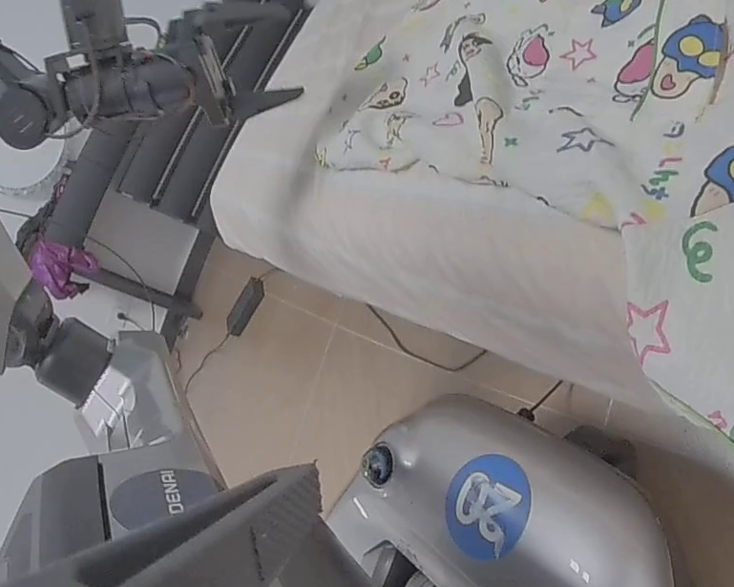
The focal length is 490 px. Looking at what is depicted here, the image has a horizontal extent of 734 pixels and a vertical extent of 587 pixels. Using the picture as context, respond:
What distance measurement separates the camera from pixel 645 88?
0.674ft

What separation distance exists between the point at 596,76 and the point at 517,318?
15.4 centimetres

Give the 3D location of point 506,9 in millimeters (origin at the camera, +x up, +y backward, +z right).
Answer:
(222, -337, 98)

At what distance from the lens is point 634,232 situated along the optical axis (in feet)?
0.581

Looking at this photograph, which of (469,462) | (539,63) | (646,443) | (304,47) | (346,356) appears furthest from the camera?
(346,356)

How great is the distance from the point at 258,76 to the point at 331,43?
170.4 centimetres

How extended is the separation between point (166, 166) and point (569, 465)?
86.99 inches

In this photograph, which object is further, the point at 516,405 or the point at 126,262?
the point at 126,262

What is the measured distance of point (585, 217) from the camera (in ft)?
0.682

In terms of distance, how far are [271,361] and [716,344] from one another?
1.475 metres

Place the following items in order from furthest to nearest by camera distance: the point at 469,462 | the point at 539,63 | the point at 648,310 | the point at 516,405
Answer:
1. the point at 516,405
2. the point at 469,462
3. the point at 539,63
4. the point at 648,310

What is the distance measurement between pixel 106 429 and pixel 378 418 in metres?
0.586

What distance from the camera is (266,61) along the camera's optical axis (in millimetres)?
2223

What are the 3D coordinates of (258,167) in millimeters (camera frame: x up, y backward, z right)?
(177, -727, -163)

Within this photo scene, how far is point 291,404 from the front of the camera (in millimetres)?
1351

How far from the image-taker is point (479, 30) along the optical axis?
0.360m

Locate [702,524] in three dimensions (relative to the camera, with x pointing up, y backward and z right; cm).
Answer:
(-27.1, -43.7, 34.3)

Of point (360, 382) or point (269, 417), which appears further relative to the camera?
point (269, 417)

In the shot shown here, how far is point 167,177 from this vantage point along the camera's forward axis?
2.224m

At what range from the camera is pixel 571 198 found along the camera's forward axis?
0.210 m

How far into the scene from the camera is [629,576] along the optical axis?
1.050ft

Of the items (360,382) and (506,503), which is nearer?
(506,503)

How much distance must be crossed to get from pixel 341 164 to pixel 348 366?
772 mm
